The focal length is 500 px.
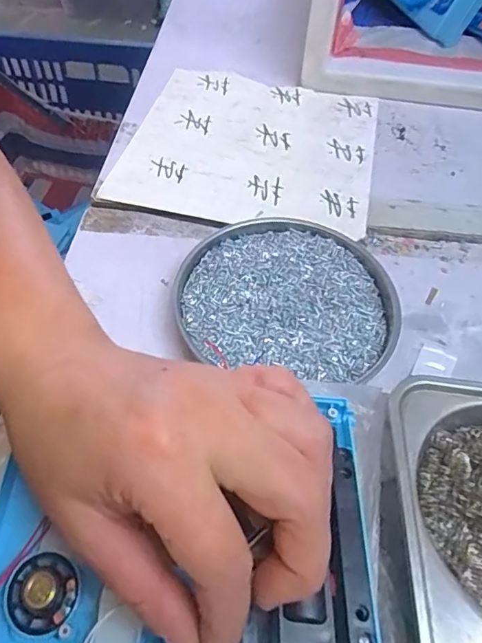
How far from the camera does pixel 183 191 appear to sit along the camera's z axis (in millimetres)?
397

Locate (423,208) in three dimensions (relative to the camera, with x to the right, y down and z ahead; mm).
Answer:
(140, -90, 403)

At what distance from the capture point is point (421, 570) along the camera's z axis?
230mm

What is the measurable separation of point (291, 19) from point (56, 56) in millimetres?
760

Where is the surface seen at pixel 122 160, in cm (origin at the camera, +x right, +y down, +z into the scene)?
(-10.4, -14.1, 41.4)

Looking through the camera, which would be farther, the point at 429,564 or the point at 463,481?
the point at 463,481

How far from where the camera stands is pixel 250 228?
1.202 ft

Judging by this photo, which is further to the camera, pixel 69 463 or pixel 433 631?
pixel 433 631

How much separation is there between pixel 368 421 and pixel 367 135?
0.29 meters

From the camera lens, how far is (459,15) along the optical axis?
50.3cm

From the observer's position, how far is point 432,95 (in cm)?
48.3

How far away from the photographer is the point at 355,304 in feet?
1.08

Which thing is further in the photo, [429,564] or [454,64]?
[454,64]

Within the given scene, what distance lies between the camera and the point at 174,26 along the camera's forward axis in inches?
22.88

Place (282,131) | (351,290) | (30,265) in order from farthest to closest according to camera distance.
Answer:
1. (282,131)
2. (351,290)
3. (30,265)

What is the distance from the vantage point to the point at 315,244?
353 mm

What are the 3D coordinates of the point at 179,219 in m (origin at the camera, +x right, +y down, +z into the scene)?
(-0.050, -0.082, 0.389)

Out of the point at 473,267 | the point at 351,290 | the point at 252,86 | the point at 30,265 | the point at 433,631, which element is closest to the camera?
the point at 433,631

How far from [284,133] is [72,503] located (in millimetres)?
374

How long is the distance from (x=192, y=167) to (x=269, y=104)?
0.416ft

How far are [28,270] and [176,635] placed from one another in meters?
0.17

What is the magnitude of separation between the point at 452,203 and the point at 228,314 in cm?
21.1

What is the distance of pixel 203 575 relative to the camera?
0.540 ft
